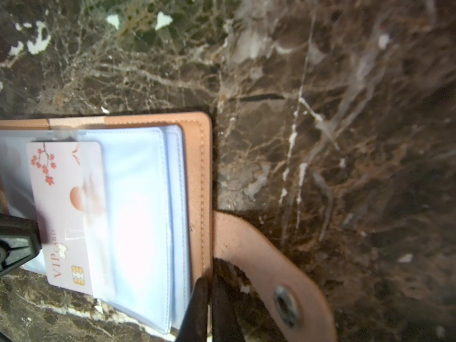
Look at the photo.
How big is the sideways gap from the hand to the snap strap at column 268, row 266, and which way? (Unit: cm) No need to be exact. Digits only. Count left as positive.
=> -3
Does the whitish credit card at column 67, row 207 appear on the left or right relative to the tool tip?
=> left
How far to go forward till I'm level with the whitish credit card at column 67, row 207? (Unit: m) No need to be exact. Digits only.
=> 0.03
